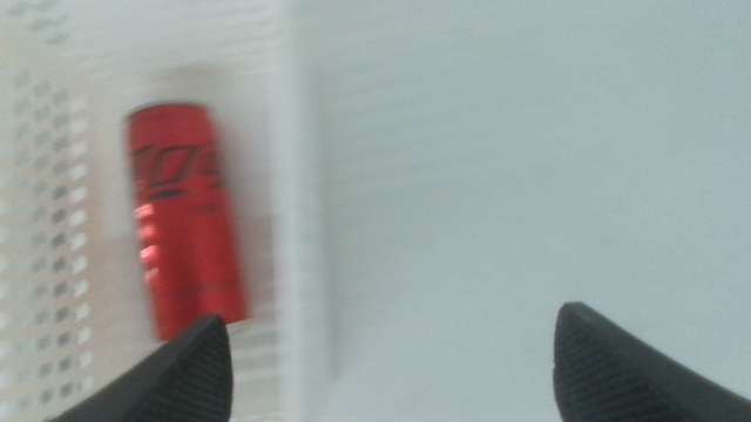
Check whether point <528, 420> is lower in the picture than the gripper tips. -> Yes
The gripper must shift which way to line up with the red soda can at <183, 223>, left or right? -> Left
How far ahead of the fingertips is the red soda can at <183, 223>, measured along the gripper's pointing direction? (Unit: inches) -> 7 inches
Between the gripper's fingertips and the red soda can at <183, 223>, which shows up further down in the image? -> The gripper's fingertips
